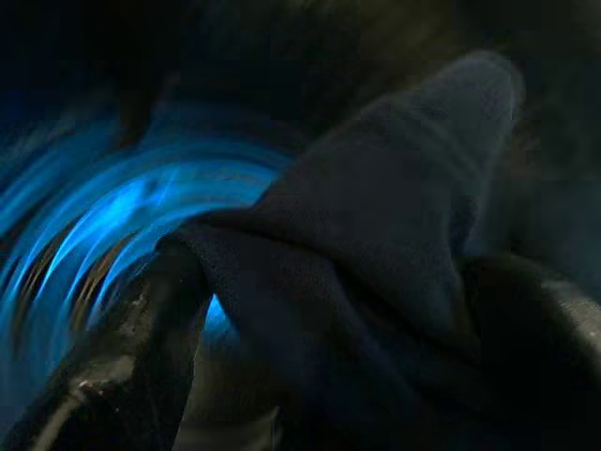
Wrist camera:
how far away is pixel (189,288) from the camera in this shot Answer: about 7.7 cm
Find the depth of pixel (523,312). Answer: about 7.1 cm
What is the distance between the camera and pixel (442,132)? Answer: about 10.3 cm
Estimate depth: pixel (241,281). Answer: about 8.5 cm
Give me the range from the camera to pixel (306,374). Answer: about 8.3 cm
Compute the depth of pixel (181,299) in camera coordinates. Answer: about 7.4 cm
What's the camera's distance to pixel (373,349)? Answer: about 7.8 cm
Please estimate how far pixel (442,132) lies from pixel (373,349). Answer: about 6.1 cm
